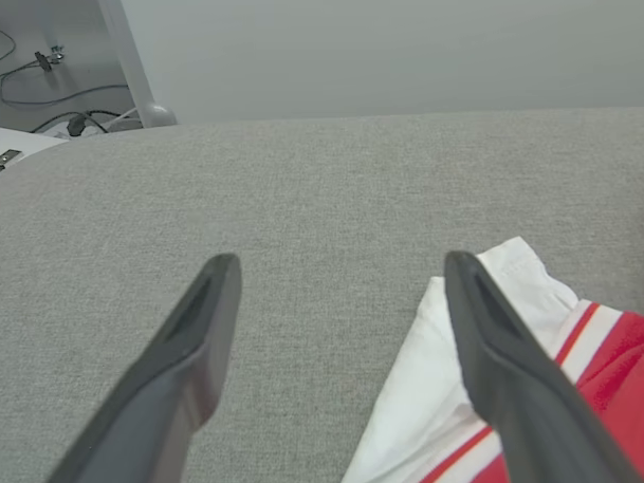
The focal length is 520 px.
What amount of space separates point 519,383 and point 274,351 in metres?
0.180

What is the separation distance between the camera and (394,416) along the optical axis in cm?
20.6

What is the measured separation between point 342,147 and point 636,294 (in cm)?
20.8

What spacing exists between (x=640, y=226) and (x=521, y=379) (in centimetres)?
25.4

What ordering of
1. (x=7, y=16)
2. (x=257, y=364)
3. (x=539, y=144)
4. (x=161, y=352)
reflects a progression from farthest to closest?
(x=7, y=16) > (x=539, y=144) > (x=257, y=364) > (x=161, y=352)

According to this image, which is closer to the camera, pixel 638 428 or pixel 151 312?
pixel 638 428

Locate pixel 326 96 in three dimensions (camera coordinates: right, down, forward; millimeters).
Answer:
(6, -183, 648)

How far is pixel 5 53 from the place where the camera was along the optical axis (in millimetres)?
1513

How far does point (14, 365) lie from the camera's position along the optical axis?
25.9 centimetres

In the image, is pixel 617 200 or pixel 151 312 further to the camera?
pixel 617 200

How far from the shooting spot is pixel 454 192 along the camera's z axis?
316mm

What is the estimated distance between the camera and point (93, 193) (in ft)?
1.182

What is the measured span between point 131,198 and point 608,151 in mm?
321

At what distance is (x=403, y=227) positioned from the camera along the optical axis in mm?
296

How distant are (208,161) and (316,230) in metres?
0.121

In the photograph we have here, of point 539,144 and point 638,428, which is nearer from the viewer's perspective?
point 638,428

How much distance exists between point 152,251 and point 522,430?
0.267 metres

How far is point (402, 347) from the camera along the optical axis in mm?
232

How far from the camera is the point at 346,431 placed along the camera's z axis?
0.214 metres

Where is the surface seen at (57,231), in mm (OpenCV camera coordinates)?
(-171, -6, 333)

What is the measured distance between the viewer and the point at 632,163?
327 millimetres

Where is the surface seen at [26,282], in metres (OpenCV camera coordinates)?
(-0.173, 0.024, 0.302)

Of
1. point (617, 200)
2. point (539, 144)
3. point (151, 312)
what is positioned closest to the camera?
point (151, 312)
